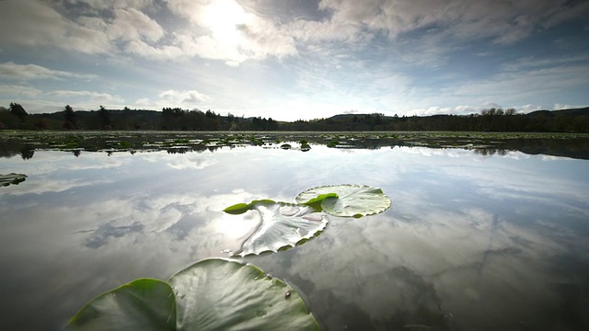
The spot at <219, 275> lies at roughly 43.1 cm from the camera.
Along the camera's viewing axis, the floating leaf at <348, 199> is 78.3 cm out.
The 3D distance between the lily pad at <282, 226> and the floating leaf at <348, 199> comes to 26.2 cm.
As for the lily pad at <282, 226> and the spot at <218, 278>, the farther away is the lily pad at <282, 226>.
